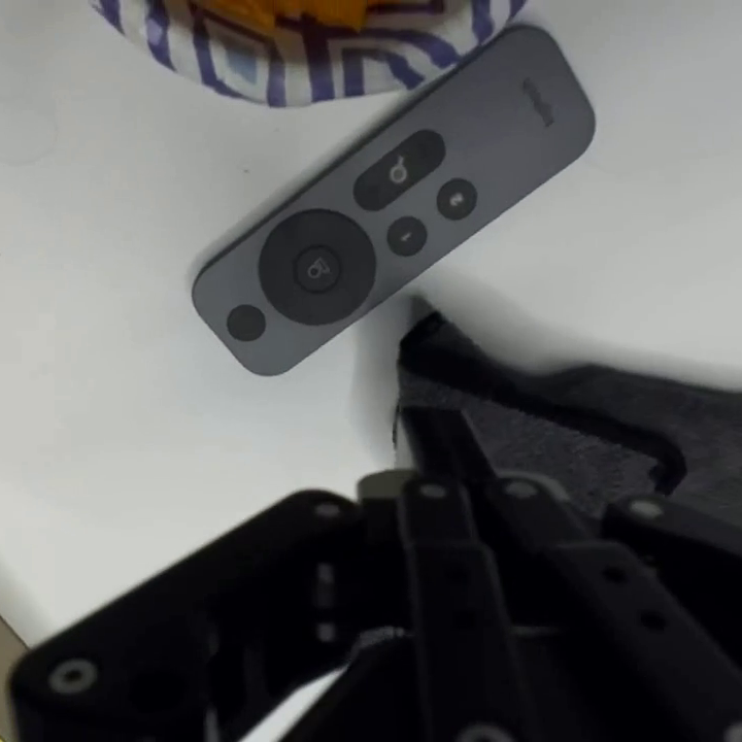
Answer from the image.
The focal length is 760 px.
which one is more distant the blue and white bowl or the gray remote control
The gray remote control lies farther out.
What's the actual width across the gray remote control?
It's about 0.046 m across.
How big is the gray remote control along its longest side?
Roughly 0.141 m at its longest.
